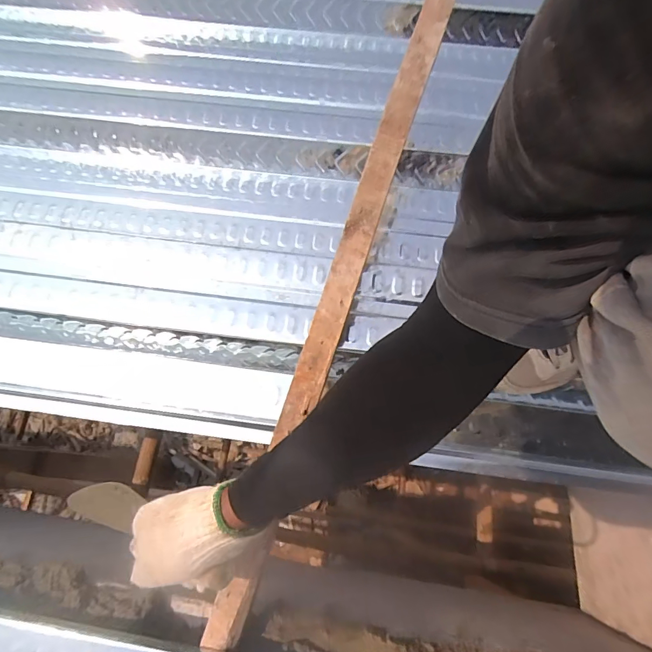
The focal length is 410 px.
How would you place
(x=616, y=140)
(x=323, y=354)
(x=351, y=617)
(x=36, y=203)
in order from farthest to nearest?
(x=36, y=203)
(x=351, y=617)
(x=323, y=354)
(x=616, y=140)

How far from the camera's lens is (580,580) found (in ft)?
2.50

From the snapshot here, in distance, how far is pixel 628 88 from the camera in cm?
14.0

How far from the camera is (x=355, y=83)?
720 mm

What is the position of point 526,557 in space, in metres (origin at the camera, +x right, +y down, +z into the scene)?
(0.745, 0.864, 1.517)

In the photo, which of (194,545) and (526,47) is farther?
(194,545)

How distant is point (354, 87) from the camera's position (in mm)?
704

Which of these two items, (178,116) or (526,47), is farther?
(178,116)

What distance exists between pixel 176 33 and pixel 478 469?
0.95 metres

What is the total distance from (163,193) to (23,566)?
560mm

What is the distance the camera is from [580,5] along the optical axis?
0.14 m

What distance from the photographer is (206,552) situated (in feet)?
1.14

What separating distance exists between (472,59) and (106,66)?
67.1 centimetres

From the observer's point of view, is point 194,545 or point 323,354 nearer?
point 194,545

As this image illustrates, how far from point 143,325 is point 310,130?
1.295 feet

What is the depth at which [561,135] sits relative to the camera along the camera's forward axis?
0.17 meters

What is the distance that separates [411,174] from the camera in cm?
65.1

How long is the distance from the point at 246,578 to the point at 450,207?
592 mm

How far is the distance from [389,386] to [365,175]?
27.3 centimetres

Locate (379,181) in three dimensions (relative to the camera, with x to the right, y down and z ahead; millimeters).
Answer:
(64, -173, 488)

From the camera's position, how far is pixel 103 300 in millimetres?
545

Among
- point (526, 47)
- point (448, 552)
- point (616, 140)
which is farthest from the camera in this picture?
point (448, 552)

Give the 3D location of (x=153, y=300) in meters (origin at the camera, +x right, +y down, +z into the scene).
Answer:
(-0.231, -0.034, 0.544)
